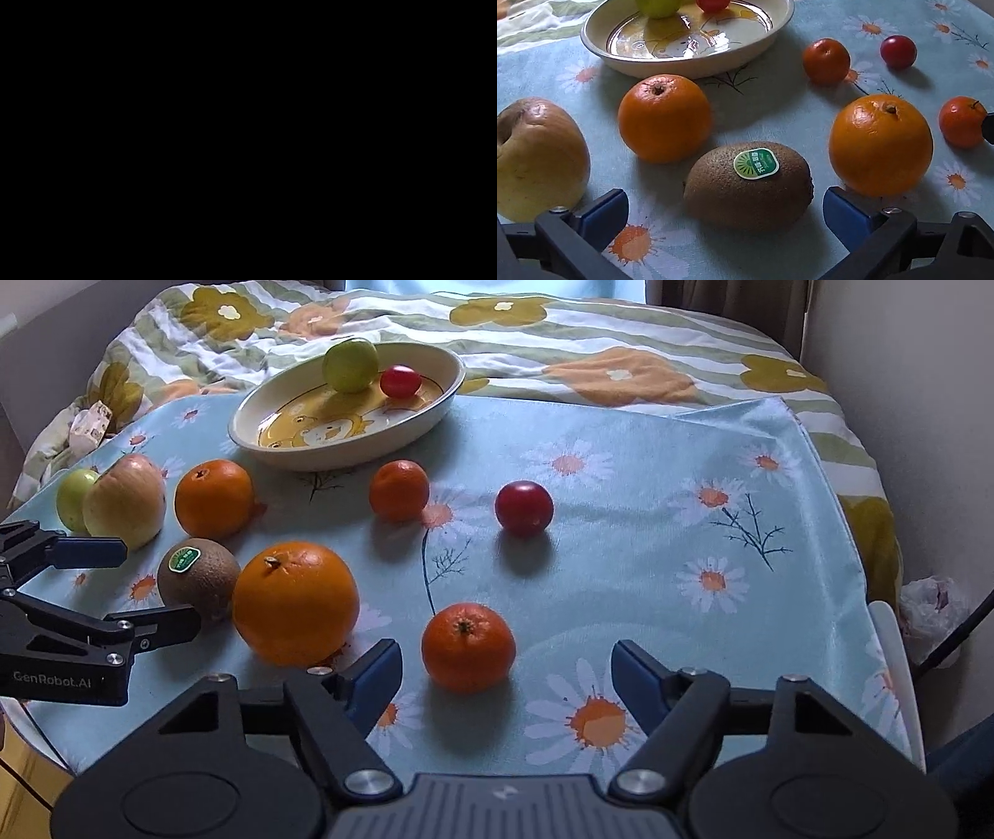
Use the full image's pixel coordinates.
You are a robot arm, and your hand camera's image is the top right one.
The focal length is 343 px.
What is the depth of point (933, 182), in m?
0.18
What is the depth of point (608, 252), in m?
0.17
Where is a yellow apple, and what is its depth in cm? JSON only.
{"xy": [531, 159], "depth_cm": 14.7}
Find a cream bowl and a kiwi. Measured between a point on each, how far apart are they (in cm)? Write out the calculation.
Cream bowl: pixel (622, 58), depth ≈ 24.3 cm
Kiwi: pixel (749, 192), depth ≈ 15.4 cm
Gap in the image plane ≈ 11.6 cm
Depth gap = 24.3 − 15.4 = 8.9 cm
Straight-line distance = √(gap in the image plane² + depth gap²) = √(11.6² + 8.9²) = 14.6 cm
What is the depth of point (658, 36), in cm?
32.2
